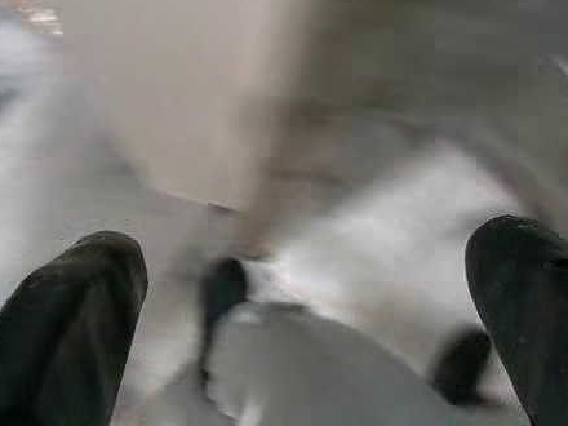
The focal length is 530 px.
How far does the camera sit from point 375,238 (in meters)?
0.739

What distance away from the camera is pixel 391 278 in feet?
2.395

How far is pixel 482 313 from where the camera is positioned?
10.3 centimetres

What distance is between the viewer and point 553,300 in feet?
0.249

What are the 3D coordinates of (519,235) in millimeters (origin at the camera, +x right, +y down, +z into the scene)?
(40, 4, 90)

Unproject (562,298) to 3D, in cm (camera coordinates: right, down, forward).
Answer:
(3.9, 1.2, 7.4)

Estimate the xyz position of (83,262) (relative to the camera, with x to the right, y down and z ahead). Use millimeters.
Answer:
(-31, 8, 81)

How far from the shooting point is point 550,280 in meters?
0.077

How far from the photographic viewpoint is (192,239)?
69.1 centimetres

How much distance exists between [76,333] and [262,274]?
630 millimetres

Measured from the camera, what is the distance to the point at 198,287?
2.225ft

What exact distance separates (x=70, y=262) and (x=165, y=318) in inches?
23.81

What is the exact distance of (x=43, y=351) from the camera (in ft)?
0.204

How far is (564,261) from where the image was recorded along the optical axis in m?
0.077

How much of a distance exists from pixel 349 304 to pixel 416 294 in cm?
9.7

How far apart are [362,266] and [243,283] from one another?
0.557 ft

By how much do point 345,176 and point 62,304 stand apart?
69.8 cm
